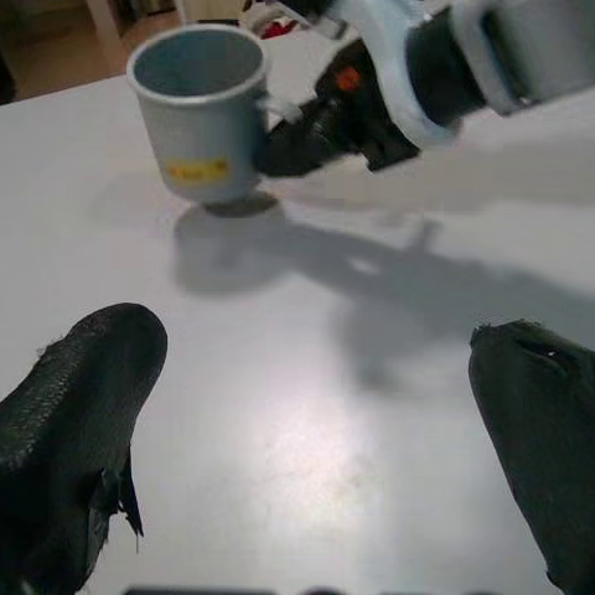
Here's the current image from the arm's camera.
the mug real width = 7.6 cm
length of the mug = 10.8 cm
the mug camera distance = 27.6 cm
